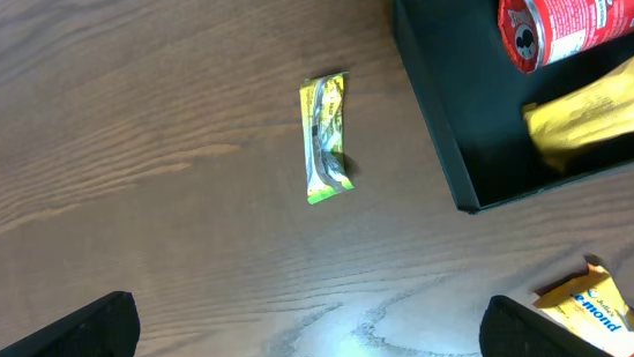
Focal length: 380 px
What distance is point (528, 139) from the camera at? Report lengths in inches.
13.3 inches

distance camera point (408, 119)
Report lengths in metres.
0.364 metres

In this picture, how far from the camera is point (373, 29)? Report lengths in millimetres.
376 millimetres

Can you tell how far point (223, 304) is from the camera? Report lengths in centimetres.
39.7 centimetres

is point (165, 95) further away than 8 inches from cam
yes

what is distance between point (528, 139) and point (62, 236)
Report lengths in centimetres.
52.3 centimetres

